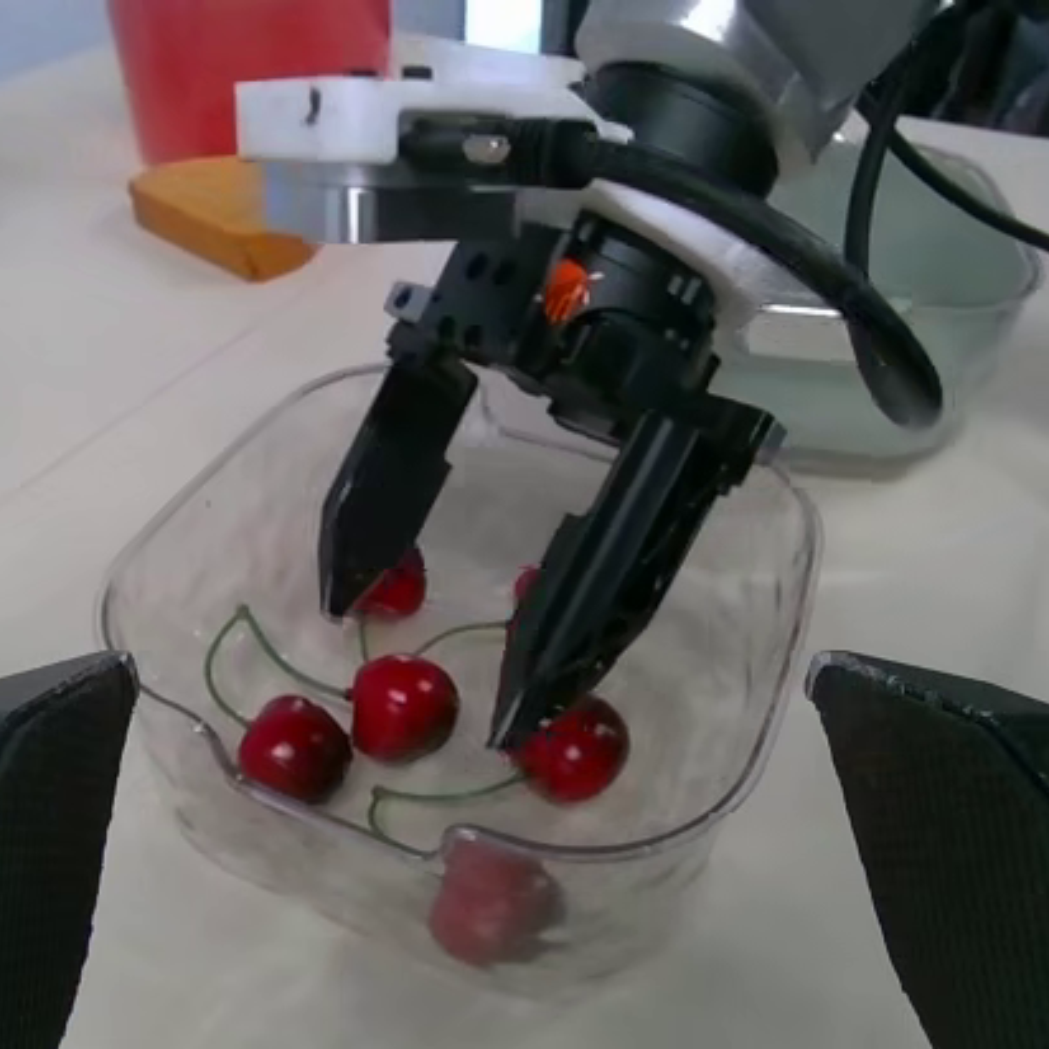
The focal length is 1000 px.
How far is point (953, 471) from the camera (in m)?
0.374
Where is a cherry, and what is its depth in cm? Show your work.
Location: (407, 709)
Opposite edges: (354, 709), (458, 709)
Size in pixels = 458 - 354 = 104 px
Real size ~ 3.0 cm
Distance from the camera = focal length * real size / size in pixels = 1000 * 3.0 / 104 = 28.8 cm
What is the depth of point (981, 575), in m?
0.336
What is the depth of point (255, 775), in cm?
26.5
